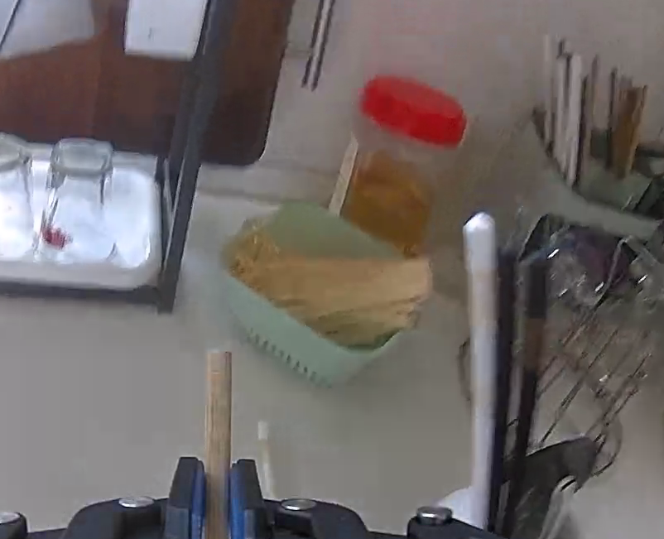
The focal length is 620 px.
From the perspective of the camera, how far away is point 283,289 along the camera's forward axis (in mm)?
431

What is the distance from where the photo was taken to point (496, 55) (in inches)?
21.80

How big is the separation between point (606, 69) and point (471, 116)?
0.165 metres

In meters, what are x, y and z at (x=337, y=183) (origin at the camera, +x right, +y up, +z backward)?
(0.006, 0.078, -0.563)

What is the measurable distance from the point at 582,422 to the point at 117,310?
1.320 feet

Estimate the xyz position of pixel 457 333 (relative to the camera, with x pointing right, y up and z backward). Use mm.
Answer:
(114, -55, -552)

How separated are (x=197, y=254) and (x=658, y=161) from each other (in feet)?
1.643

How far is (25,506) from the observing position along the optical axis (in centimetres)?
29.7

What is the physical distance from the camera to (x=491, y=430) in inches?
8.77

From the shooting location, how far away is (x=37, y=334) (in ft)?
1.302

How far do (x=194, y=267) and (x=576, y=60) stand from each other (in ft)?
1.203

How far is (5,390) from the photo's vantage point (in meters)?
0.352

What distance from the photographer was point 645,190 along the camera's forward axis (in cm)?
60.7

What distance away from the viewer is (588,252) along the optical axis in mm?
463

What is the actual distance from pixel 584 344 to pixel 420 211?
18.9 cm

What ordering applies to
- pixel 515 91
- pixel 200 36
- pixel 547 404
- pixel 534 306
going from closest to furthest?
pixel 534 306 < pixel 200 36 < pixel 547 404 < pixel 515 91

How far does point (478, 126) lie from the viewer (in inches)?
23.32

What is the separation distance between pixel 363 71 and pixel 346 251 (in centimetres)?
16.7

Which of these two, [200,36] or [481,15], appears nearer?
[200,36]

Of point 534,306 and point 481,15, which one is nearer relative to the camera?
point 534,306

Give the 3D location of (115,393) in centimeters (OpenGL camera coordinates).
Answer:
(-14.0, -8.0, -38.1)

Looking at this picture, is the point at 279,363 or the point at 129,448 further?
the point at 279,363

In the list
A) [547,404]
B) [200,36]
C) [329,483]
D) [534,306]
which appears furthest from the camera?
[547,404]
